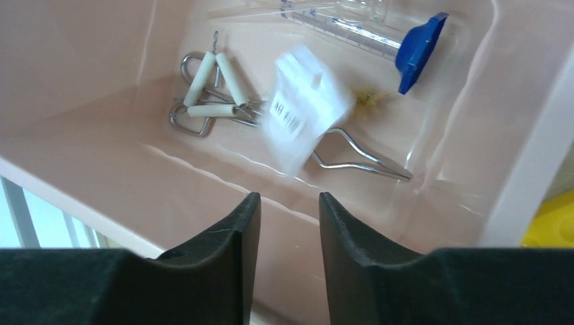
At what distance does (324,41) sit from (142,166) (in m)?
0.175

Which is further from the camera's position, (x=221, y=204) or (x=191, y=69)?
(x=191, y=69)

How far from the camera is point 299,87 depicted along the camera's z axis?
0.727 feet

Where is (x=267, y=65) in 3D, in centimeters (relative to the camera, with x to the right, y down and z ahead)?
(-2.3, -9.1, 26.1)

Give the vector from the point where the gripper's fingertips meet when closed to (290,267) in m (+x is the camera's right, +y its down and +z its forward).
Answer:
(0.000, 0.040, 0.011)

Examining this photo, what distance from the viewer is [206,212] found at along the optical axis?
0.615ft

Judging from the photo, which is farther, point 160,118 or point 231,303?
point 160,118

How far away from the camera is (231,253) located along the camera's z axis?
0.081 metres

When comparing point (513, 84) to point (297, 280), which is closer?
point (513, 84)

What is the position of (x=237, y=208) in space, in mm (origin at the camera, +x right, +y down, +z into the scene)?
(-22, 16, 118)

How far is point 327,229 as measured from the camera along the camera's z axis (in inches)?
4.38

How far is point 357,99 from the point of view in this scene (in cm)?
23.1

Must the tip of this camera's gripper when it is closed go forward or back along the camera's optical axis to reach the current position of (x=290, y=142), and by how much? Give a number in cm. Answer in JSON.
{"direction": "forward", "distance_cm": 9.0}

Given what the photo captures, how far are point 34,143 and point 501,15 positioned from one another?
303mm

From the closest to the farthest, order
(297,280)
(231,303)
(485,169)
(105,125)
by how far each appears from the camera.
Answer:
1. (231,303)
2. (485,169)
3. (297,280)
4. (105,125)

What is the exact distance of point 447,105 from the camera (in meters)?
0.203

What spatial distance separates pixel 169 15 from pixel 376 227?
0.854 feet

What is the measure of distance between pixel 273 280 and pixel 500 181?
0.107 metres

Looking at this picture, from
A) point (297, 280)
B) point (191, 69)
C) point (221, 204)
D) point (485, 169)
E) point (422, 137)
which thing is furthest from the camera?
point (191, 69)

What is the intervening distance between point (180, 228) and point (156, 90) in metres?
0.173

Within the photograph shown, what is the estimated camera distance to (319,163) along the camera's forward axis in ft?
0.826

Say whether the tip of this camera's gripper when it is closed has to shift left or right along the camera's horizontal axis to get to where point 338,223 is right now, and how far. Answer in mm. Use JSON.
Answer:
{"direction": "right", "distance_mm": 17}

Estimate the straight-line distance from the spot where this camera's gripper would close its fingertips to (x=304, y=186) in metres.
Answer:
0.112

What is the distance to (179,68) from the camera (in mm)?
290

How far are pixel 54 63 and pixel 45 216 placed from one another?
0.258 m

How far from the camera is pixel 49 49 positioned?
196 millimetres

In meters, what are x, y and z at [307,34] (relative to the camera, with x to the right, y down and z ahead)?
(0.013, -0.112, 0.246)
